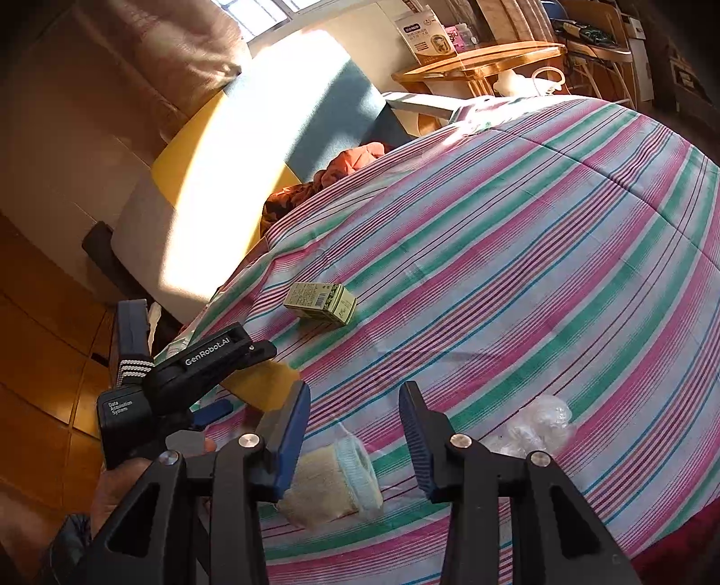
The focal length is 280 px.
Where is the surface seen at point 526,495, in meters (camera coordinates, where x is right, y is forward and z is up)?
(0.049, 0.055, -0.052)

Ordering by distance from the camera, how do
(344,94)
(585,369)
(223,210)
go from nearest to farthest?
(585,369) < (344,94) < (223,210)

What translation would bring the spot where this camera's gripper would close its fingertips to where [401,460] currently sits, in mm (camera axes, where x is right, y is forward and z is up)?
(33, 50, -69)

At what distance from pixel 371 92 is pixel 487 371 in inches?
33.73

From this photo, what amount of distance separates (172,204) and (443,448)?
1.019 m

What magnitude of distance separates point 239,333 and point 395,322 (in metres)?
0.134

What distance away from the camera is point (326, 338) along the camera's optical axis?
0.282m

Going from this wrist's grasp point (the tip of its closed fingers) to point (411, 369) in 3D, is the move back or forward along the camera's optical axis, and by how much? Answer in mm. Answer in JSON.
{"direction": "forward", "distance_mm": 86}

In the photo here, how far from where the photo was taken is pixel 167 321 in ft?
3.297

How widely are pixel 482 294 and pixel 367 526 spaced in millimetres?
204

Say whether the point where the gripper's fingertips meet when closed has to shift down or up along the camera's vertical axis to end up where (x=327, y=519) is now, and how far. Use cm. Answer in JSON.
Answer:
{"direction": "down", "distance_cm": 10.3}

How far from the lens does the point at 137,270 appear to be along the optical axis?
33.03 inches

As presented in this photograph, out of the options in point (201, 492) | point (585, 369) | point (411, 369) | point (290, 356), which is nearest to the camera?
point (201, 492)

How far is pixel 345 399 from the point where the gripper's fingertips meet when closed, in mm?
110

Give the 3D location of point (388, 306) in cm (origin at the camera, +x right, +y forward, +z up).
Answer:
(3.2, 25.8, 0.8)

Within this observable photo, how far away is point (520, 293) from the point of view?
0.628 feet

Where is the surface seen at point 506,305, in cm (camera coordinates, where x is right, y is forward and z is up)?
(12.1, 19.5, 0.7)

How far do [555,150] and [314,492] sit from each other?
438mm

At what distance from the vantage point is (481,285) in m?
0.217

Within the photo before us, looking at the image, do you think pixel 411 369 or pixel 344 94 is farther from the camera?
pixel 344 94

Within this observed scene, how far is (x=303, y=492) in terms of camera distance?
0.516 feet

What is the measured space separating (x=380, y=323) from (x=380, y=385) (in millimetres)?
60

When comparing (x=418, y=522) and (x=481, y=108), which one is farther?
(x=481, y=108)

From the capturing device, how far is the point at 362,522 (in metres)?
0.163

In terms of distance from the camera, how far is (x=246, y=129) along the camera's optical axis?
0.660 meters

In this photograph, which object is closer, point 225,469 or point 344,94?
point 225,469

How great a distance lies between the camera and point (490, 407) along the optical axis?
16.6 cm
